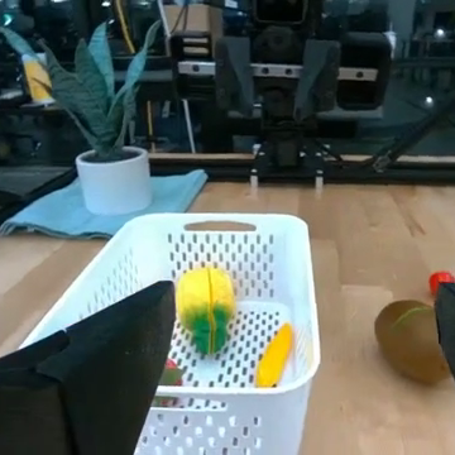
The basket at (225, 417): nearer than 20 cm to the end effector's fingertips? yep
